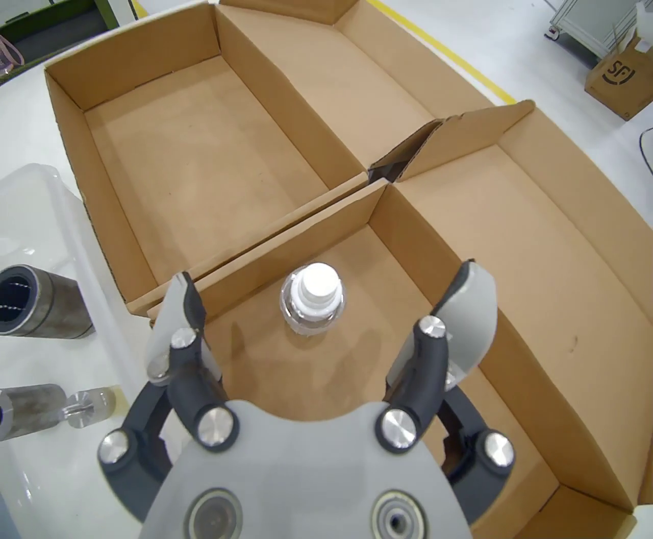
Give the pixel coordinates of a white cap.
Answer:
(312, 301)

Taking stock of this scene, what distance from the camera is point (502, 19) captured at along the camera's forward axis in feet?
5.25

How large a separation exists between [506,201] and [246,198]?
10.71 inches

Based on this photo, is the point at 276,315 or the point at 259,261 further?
the point at 276,315

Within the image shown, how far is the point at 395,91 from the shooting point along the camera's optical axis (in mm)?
332

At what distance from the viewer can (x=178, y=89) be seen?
0.31m

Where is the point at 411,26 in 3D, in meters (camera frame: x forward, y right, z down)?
(1.426, 0.589, -1.439)

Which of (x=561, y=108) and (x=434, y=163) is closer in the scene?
(x=434, y=163)

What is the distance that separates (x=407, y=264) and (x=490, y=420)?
0.16 meters

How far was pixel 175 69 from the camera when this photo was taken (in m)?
0.32

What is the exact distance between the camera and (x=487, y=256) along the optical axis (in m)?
0.19

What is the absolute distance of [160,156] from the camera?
276 millimetres

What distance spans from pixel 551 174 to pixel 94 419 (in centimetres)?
49.9

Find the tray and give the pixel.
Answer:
(30,204)

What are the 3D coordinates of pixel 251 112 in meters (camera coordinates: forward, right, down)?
(0.304, -0.084, -0.184)

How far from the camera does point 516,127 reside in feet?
0.91

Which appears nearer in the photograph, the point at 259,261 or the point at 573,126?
the point at 259,261

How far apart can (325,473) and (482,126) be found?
0.942 ft

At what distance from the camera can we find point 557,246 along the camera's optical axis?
0.755 ft
